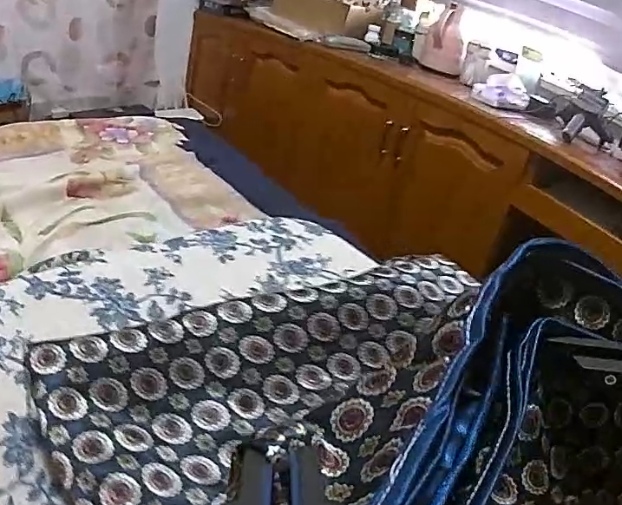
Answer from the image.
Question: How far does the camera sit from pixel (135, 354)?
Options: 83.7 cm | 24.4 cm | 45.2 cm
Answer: 24.4 cm

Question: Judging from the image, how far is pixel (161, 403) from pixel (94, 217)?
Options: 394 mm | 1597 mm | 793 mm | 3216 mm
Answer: 793 mm

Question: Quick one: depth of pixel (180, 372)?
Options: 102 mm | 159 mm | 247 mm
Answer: 247 mm

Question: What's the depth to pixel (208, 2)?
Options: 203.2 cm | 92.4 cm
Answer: 203.2 cm

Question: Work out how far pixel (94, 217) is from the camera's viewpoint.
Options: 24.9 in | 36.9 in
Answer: 36.9 in

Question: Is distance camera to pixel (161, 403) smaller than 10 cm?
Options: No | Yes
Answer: No

